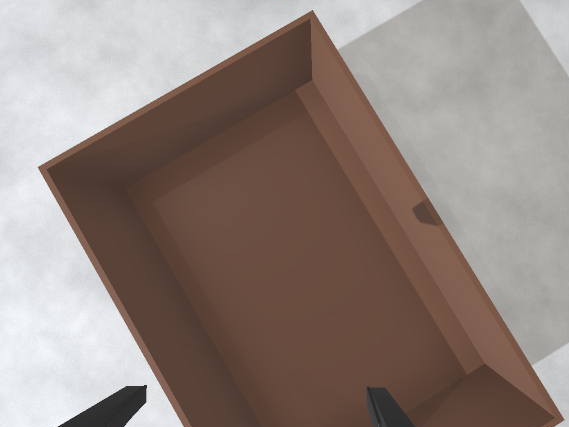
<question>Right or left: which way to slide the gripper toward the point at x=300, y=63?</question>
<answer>Right</answer>
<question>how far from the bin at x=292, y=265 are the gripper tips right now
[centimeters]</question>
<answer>Around 12.9cm</answer>
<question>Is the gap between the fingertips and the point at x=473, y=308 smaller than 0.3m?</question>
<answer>Yes</answer>
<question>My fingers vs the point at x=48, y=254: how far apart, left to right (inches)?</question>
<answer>Left by 7.0in</answer>
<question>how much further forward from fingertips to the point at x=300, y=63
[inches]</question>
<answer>Around 3.7in</answer>
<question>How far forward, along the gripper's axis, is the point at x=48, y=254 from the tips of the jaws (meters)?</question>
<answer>Around 0.129m</answer>
